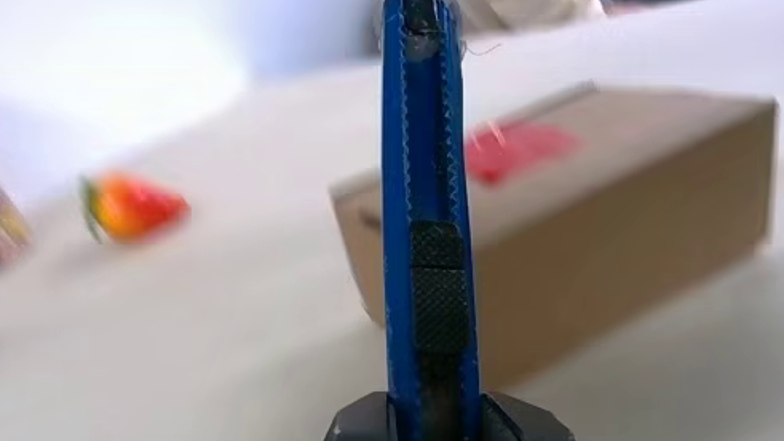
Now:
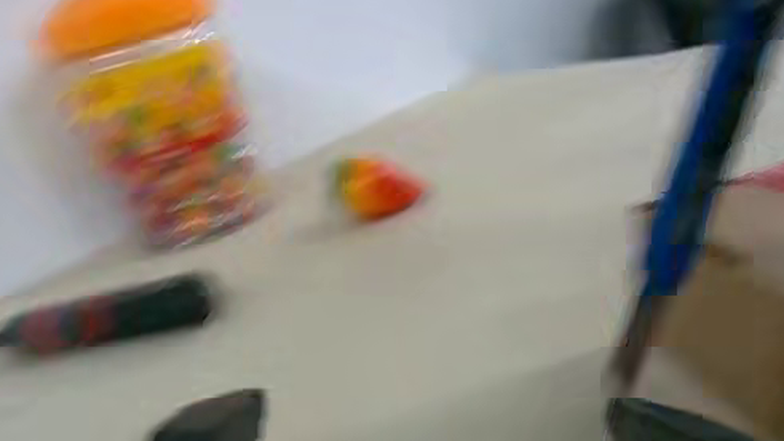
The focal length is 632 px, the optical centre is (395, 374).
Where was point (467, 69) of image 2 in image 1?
[237, 76]
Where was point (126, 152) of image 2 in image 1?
out of view
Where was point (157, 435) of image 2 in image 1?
on the gripper
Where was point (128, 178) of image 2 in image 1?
out of view
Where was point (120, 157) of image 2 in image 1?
out of view
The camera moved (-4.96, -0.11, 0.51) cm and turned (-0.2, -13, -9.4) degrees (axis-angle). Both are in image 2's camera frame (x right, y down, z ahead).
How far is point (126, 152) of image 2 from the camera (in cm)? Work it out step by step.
In image 1: out of view, so can't triangulate
Depth by eye ~ 51.9 cm
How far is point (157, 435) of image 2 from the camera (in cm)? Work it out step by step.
In image 1: it moves with the camera, so can't triangulate
Depth by eye ~ 7.8 cm
